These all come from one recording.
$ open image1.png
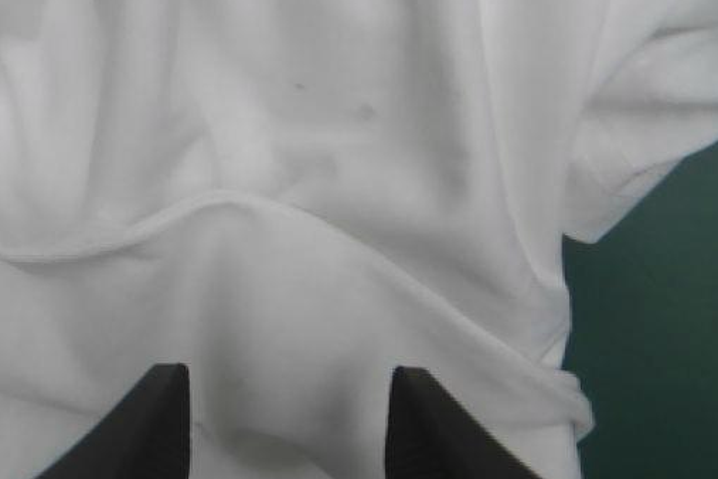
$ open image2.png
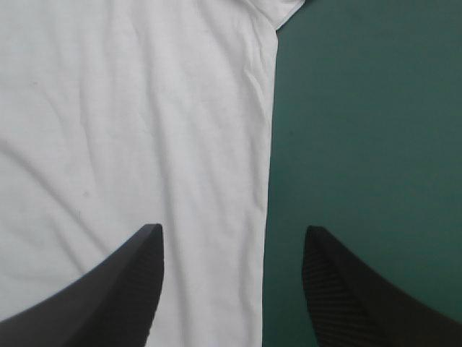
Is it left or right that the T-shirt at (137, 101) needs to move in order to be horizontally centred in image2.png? Right.
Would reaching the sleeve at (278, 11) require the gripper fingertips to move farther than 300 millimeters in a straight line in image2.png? No.
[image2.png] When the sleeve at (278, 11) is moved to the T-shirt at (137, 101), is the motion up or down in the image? Down.
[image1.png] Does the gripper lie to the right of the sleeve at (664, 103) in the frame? No.
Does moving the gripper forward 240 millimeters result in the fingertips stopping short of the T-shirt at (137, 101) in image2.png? No.
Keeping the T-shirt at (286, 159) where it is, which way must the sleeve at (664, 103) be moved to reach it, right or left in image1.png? Left.
